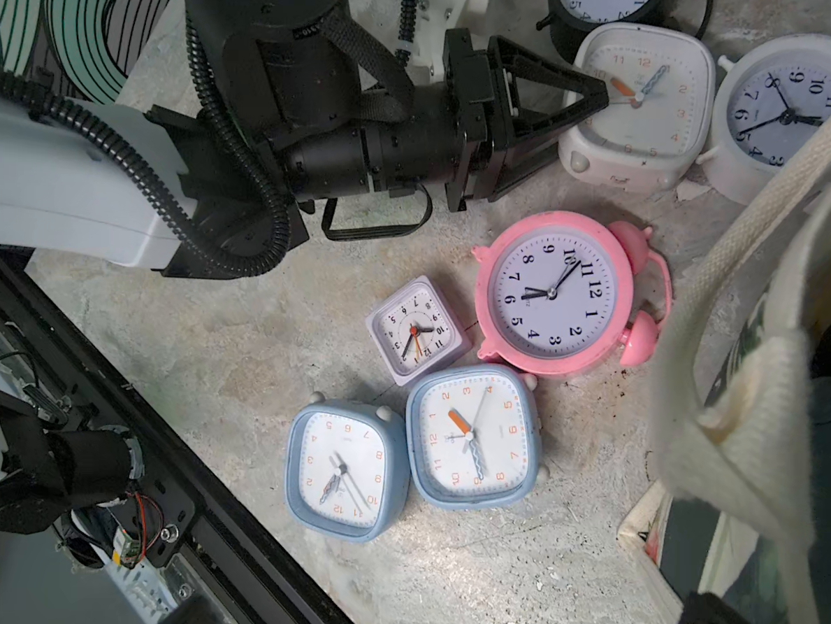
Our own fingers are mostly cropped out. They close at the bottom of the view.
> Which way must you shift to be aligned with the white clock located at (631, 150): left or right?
right
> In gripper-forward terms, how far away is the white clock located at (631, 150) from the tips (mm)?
266
